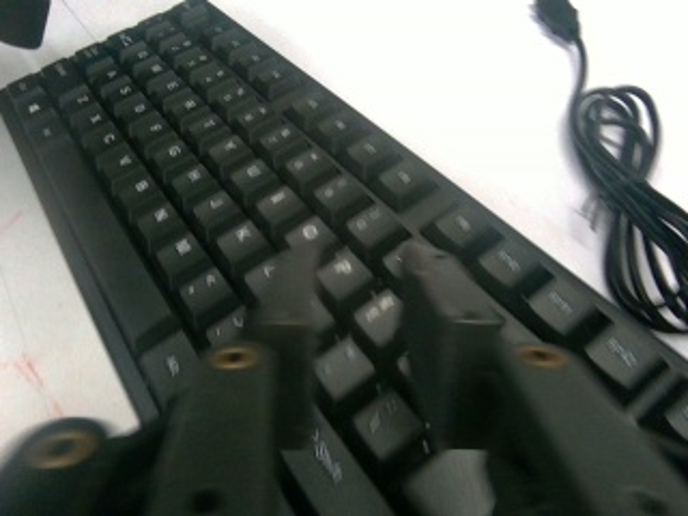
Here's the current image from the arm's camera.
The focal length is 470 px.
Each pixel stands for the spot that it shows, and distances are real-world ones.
The distance separating pixel x=639, y=84 and pixel x=394, y=74 is roughly 115 mm.
Of pixel x=639, y=84 and pixel x=84, y=289, the camera is farther from pixel x=639, y=84.
Looking at pixel x=646, y=351 and pixel x=121, y=162, the one further back is pixel x=121, y=162.
Along the camera's viewing axis, pixel x=394, y=74 is 241 mm out.
The actual distance between pixel x=385, y=291 and pixel x=291, y=211 is close to 45 mm.
The picture puts pixel x=291, y=211 at a depth of 162 mm.
